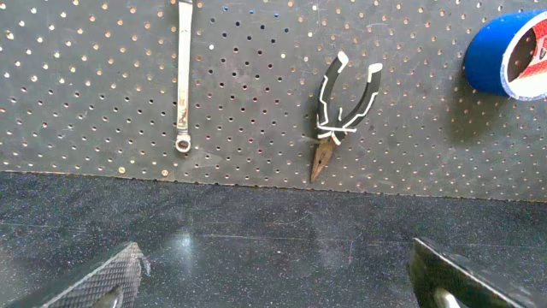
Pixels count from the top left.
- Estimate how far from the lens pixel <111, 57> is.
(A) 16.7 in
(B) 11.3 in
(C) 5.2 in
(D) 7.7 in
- (B) 11.3 in
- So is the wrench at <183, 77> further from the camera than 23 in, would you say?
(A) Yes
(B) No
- (B) No
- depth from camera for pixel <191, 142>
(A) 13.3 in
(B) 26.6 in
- (A) 13.3 in
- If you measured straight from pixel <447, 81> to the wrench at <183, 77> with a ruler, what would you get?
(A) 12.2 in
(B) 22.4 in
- (A) 12.2 in
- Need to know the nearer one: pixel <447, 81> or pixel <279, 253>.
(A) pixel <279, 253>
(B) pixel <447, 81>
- (A) pixel <279, 253>
